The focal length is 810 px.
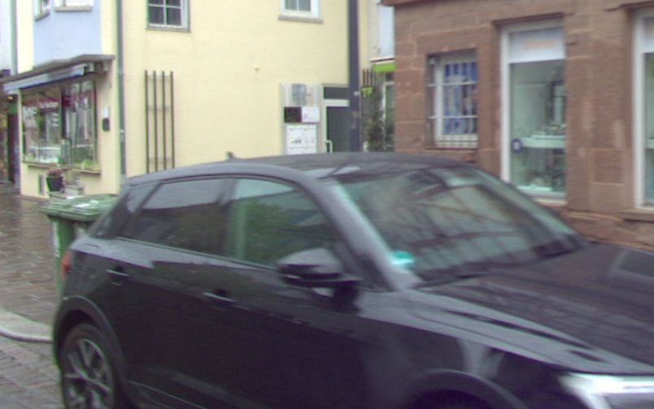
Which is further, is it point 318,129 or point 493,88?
point 318,129

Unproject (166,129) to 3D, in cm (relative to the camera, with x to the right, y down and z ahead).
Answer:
(-340, -163, 1861)

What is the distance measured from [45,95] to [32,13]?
2.34m

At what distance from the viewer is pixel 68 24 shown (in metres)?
18.7

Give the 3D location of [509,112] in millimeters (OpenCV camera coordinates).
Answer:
(1842, -899, 7968)

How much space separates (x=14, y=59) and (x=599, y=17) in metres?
23.7

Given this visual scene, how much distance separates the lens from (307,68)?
20131mm

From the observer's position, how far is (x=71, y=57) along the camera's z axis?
738 inches

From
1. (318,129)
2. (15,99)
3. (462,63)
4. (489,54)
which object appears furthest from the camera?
(15,99)

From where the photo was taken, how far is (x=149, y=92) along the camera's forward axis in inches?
724

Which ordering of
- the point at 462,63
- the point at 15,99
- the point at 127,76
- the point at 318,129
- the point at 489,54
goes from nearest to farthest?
the point at 489,54 < the point at 462,63 < the point at 127,76 < the point at 318,129 < the point at 15,99

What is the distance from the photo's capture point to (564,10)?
712cm

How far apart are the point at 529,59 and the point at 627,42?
4.12 feet

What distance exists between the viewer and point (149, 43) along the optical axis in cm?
1830

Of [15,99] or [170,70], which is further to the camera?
[15,99]

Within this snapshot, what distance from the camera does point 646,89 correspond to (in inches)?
264

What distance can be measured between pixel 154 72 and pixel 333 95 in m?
4.40

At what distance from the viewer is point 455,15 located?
8.33 m

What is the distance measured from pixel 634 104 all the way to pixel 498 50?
168cm

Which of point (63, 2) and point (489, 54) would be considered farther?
point (63, 2)

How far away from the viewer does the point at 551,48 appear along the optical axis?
7.50 meters

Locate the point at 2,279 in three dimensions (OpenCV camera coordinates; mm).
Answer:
(-3785, 845, 10632)

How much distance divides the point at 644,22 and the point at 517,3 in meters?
1.35
